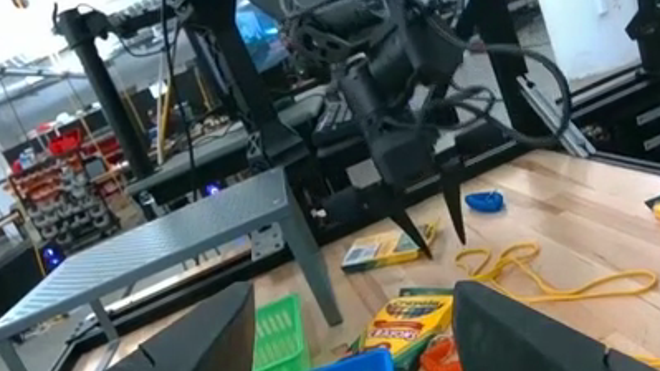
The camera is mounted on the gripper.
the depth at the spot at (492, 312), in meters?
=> 0.090 m
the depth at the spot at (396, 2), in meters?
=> 0.501 m
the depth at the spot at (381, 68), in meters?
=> 0.505 m
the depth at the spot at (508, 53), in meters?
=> 0.761 m
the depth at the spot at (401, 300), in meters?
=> 0.507 m
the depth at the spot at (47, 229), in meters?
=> 4.145 m
